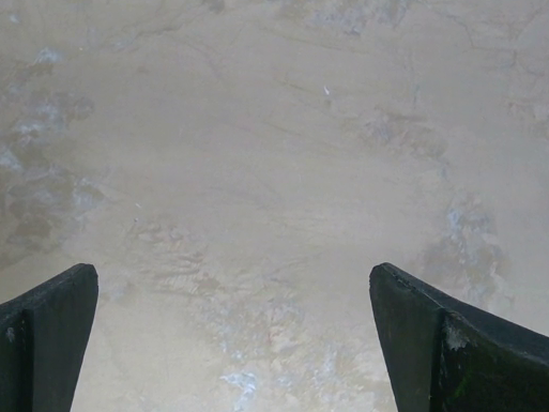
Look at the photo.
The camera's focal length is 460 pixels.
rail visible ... no
pixel (51, 92) depth estimate (centimetres) ... 40.4
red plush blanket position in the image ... no red plush blanket in this image
proximity winner pixel (224, 58) vs pixel (65, 277) ... pixel (65, 277)
the table near (289, 141) observed depth (centimetres) ... 43.8
